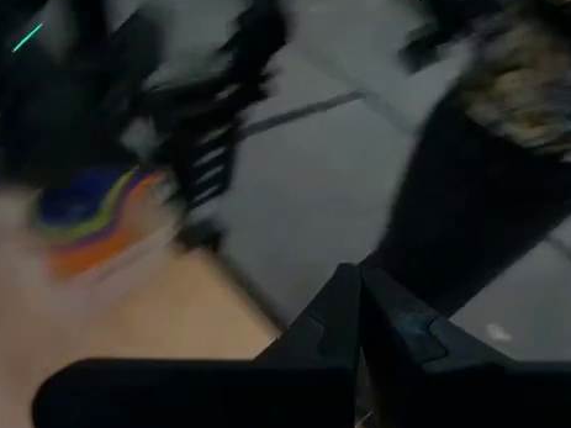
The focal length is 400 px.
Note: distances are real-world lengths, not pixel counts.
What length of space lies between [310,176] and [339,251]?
1.416 ft

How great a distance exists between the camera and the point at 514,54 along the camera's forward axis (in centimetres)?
59.7

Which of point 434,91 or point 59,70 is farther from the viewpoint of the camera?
point 434,91

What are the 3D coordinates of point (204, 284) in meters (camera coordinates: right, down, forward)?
(-0.087, 0.076, 0.444)

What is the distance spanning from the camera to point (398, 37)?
10.553 feet

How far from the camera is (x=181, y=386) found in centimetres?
3.5

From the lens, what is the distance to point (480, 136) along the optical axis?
696 mm

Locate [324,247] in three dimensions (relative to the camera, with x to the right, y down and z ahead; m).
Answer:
(0.165, 0.137, 1.637)

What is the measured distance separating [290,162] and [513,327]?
122.9 centimetres

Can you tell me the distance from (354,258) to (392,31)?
2466 millimetres

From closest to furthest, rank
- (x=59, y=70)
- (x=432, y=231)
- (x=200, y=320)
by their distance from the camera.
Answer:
(x=59, y=70) < (x=200, y=320) < (x=432, y=231)

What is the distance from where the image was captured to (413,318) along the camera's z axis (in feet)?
0.233

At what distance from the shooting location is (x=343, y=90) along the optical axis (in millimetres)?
2475

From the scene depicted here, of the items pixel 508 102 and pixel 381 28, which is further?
pixel 381 28

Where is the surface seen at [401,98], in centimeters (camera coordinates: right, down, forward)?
(77.2, -77.1, 259.1)

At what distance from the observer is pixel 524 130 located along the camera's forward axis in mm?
636

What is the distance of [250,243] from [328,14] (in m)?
2.400

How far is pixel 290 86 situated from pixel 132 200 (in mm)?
2086

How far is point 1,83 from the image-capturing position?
10.70 inches

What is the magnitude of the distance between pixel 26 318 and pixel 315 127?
1.899m

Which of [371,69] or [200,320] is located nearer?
[200,320]

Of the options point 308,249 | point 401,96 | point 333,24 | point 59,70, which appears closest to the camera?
point 59,70

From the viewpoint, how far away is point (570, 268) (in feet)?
6.153
